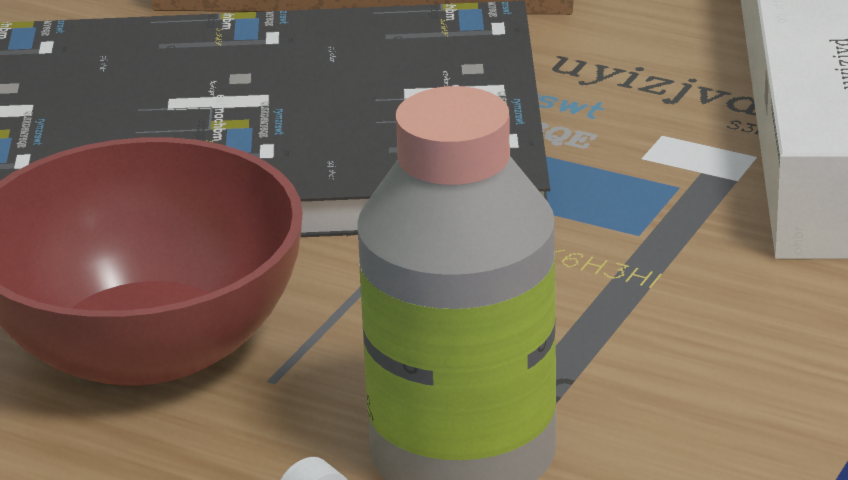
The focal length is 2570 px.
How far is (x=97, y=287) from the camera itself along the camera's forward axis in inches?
31.63

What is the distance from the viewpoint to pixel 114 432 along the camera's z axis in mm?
748

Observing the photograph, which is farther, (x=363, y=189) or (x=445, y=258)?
(x=363, y=189)

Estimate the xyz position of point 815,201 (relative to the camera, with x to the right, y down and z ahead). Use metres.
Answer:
(0.122, -0.012, 0.802)

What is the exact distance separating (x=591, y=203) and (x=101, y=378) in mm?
187

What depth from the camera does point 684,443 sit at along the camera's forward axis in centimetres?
73.4

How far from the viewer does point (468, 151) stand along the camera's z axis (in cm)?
66.8

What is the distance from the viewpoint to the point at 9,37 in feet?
3.05

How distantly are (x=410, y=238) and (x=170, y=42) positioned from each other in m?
0.27

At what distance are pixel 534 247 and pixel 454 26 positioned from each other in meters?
0.26

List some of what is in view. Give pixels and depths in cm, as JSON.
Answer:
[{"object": "bowl", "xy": [143, 256], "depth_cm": 81.0}]

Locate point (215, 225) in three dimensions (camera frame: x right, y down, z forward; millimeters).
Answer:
(-65, -5, 806)

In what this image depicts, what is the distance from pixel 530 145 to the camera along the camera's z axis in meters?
0.85

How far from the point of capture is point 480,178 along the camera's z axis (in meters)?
0.67

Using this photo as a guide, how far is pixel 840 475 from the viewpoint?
74.23 inches

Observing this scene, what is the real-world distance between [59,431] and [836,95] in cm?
27.0

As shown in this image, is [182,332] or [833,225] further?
[833,225]

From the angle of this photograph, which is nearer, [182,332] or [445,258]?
[445,258]
